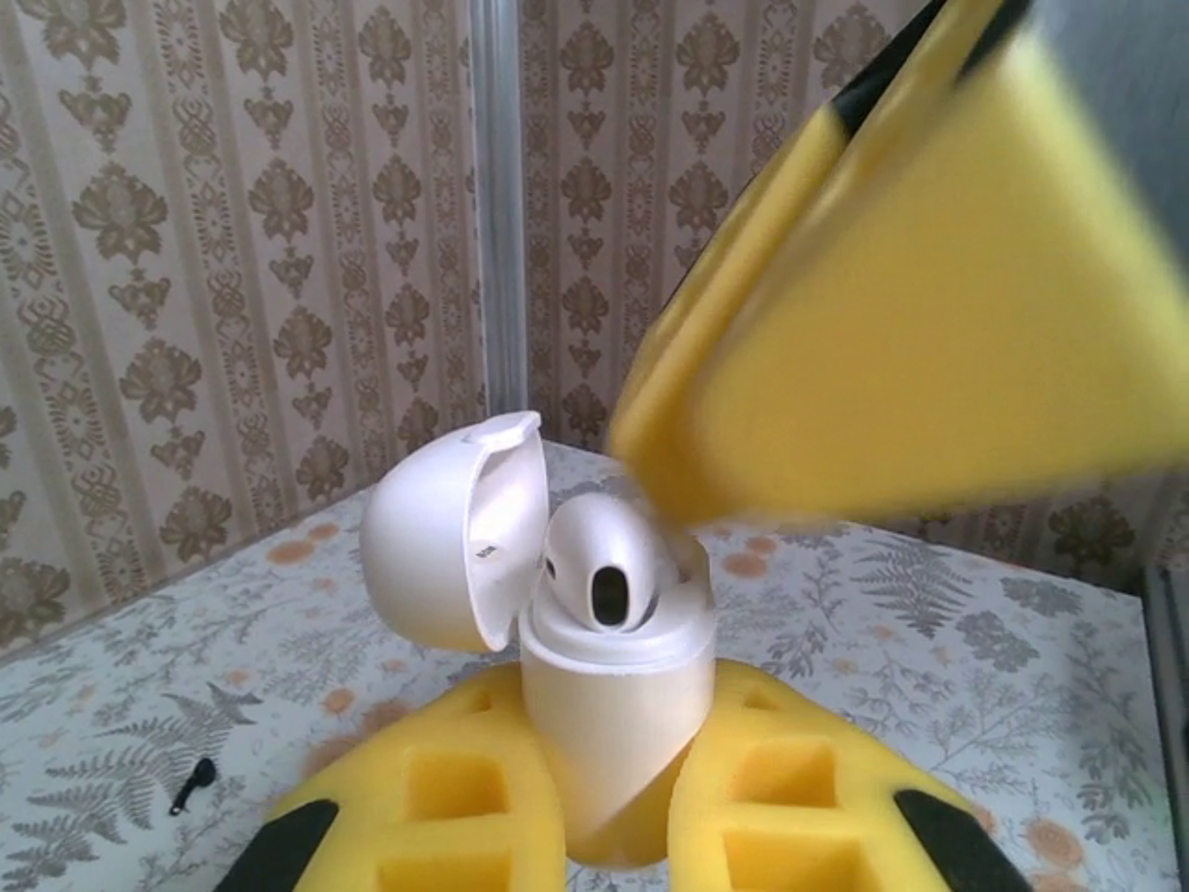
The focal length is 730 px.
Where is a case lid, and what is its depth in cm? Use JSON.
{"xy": [446, 541], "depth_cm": 6.6}
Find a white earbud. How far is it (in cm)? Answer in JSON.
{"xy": [604, 567], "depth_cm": 6.7}
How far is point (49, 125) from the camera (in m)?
0.501
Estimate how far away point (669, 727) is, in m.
0.068
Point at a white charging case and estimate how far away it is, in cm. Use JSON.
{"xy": [619, 718], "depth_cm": 6.7}
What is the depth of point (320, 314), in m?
0.726
